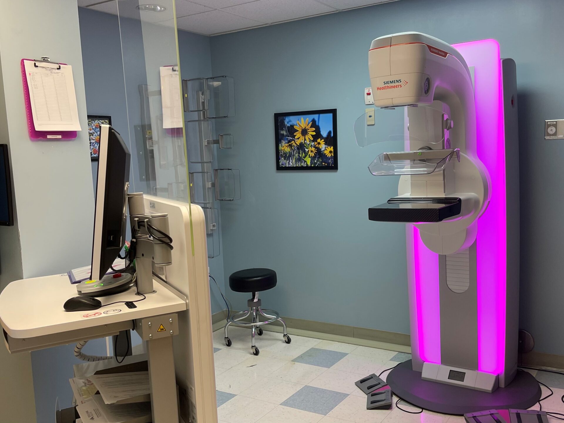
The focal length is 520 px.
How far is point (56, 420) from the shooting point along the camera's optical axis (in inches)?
83.2

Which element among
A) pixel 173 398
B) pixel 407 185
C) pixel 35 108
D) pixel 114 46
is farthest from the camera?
pixel 114 46

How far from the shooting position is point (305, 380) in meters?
3.38

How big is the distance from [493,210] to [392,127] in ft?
2.64

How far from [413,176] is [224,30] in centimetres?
240

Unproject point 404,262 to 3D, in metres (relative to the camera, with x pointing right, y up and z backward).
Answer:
(0.89, -0.37, -3.75)

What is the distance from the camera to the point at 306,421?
2.84 meters

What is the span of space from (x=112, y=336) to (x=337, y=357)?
1.71 m

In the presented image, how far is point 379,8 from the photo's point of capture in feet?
12.0

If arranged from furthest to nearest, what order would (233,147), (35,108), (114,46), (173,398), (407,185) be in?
(233,147) > (114,46) > (407,185) > (35,108) > (173,398)

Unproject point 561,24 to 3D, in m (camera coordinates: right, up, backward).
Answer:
(1.65, 1.11, -3.05)

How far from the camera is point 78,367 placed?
217 cm

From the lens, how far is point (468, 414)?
271cm

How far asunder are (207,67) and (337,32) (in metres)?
1.28

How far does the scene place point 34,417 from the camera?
2.45 meters

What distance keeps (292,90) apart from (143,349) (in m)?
2.44

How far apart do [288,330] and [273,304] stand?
266mm

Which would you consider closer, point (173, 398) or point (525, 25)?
point (173, 398)

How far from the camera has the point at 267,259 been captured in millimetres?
4474

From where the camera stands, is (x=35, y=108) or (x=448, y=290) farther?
(x=448, y=290)

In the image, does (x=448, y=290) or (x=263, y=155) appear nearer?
(x=448, y=290)

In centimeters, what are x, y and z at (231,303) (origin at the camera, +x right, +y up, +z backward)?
(-45, -82, -467)

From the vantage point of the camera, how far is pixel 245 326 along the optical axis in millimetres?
4033
